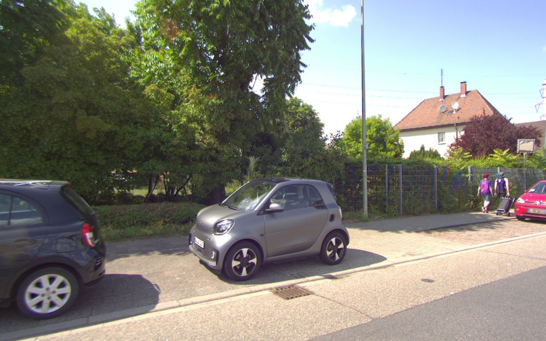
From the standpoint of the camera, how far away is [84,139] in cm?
946

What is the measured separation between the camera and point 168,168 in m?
9.39

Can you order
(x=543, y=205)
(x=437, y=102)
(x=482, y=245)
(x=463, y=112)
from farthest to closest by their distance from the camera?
(x=437, y=102), (x=463, y=112), (x=543, y=205), (x=482, y=245)

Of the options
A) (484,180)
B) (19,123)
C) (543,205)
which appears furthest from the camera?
(484,180)

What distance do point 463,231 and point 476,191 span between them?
18.2 ft

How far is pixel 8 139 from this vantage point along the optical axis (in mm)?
8367

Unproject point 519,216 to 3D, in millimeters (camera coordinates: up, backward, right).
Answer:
(-1689, -11848, 9311)

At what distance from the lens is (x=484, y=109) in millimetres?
32670

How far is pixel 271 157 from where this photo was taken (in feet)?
34.0

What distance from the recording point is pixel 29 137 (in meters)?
8.55

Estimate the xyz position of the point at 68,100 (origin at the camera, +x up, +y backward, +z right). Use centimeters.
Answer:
(170, -826, -519)

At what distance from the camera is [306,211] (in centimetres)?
560

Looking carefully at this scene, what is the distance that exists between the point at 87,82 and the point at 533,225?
46.0ft

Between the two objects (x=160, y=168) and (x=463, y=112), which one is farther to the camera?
(x=463, y=112)

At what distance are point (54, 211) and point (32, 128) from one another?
6.00 m

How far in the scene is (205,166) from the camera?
9.56 metres

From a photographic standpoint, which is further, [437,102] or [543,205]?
[437,102]

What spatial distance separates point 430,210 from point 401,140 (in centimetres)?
2331

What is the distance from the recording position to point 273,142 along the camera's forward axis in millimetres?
12956

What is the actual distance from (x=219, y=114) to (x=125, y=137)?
271 centimetres

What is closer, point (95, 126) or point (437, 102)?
point (95, 126)

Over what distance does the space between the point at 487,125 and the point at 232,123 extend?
25.9m

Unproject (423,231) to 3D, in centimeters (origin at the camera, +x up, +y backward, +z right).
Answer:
(-168, -896, 427)
